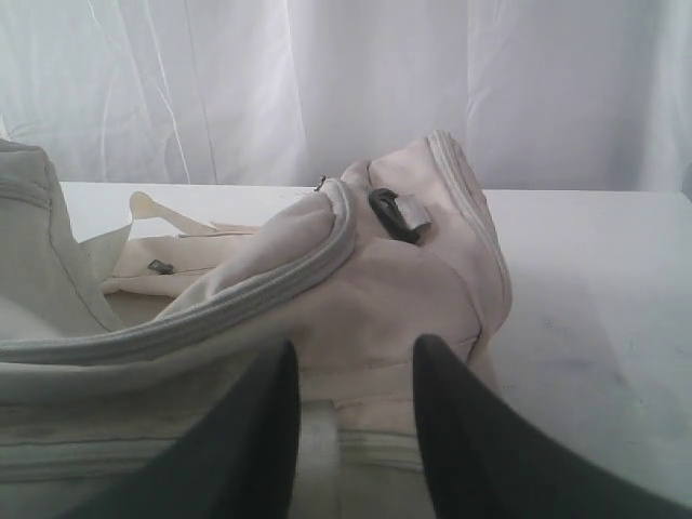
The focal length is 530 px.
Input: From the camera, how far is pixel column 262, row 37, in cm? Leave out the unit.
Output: 77.1
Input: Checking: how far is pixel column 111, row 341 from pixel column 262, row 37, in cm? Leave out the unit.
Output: 67.2
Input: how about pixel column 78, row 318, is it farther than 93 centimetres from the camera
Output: No.
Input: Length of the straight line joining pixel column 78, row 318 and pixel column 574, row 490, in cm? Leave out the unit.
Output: 41.2
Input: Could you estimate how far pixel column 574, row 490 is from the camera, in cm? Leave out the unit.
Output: 6.2
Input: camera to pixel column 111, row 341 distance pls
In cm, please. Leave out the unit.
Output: 18.3
